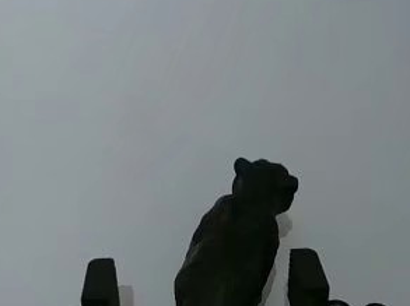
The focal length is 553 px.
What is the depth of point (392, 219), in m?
0.219
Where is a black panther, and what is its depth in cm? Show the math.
Location: (227, 277)
Edge pixels: (181, 267), (265, 288)
Apparent span = sqrt((265 - 181)^2 + (288 - 267)^2) = 87 px
Real span ≈ 2.5 cm
Depth = focal length * real span / apparent span = 553 * 2.5 / 87 = 15.9 cm
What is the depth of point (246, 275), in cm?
15.7
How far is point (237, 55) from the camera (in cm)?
26.5
